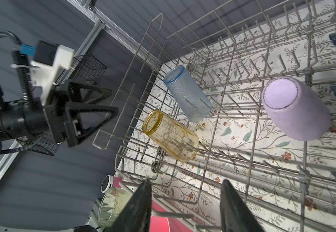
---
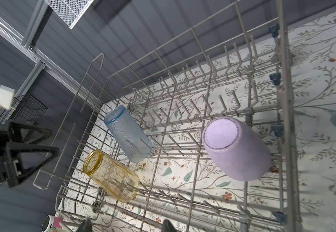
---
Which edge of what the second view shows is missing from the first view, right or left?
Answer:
right
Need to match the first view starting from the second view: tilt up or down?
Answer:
down
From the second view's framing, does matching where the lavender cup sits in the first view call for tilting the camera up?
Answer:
no
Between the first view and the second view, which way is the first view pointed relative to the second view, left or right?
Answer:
left
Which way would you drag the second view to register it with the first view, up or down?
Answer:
up
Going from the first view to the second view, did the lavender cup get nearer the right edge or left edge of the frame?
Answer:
left edge
